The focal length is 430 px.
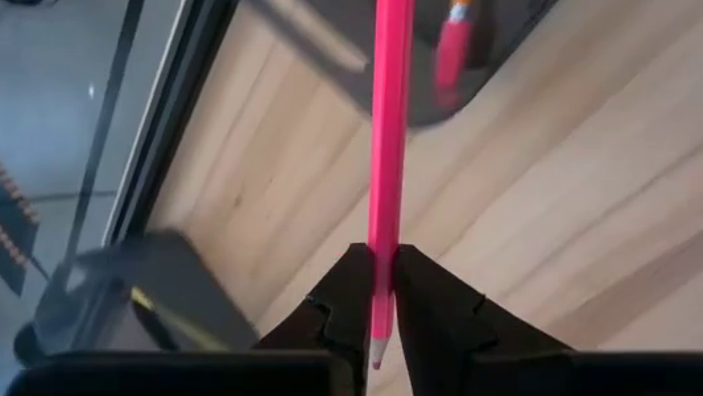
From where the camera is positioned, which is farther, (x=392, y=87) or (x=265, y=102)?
(x=265, y=102)

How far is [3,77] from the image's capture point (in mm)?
2092

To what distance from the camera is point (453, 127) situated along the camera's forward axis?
217mm

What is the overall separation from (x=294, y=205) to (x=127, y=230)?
6.08 inches

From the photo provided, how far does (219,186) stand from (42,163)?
2.416 m

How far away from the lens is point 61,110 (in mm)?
1925

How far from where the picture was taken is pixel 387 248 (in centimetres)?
10.4

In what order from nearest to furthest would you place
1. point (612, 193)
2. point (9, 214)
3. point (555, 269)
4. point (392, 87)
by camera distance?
point (392, 87)
point (612, 193)
point (555, 269)
point (9, 214)

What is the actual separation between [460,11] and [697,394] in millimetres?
160

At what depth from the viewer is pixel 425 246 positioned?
24.8 cm

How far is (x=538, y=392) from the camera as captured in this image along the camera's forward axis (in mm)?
46

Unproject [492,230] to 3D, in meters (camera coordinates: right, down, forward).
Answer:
(0.073, 0.017, 0.224)

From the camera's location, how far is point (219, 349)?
0.325 meters

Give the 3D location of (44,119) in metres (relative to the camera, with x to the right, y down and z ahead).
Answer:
(-1.490, -0.380, 2.027)

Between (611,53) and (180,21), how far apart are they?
0.755 ft

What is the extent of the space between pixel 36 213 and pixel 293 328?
2908 mm

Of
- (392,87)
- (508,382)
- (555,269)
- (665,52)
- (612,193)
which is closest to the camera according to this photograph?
(508,382)

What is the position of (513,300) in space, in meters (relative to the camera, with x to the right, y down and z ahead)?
(0.086, 0.054, 0.231)

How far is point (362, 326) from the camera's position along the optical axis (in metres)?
0.067

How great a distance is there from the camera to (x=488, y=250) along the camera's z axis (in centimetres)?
22.9

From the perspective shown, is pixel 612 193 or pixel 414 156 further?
pixel 414 156

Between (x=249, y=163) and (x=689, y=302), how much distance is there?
0.252 m

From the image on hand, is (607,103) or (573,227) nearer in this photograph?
(607,103)
